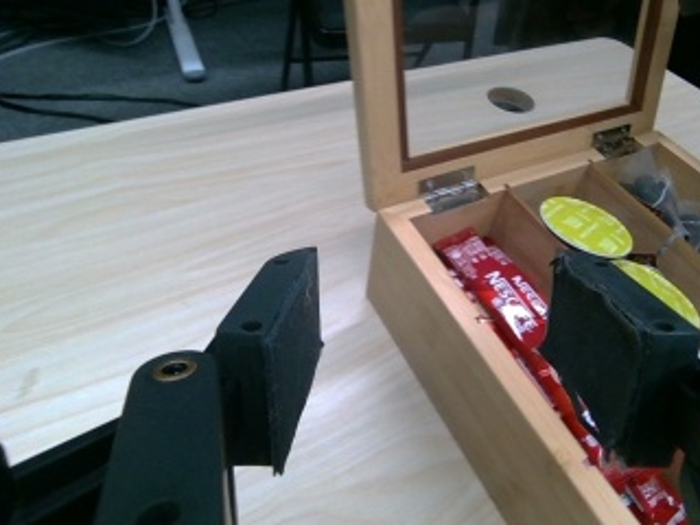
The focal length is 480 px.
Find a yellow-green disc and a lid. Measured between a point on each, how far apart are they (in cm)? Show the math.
Yellow-green disc: at (580, 224), depth ~ 26.1 cm
Lid: at (486, 95), depth ~ 26.5 cm
Gap in the image plane ~ 8.9 cm
Depth gap = 26.5 - 26.1 = 0.4 cm
Distance = sqrt(gap in the image plane**2 + depth gap**2) = sqrt(8.9**2 + 0.4**2) = 8.9 cm
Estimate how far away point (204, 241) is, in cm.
31.7
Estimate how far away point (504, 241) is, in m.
0.290
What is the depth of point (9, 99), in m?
1.402
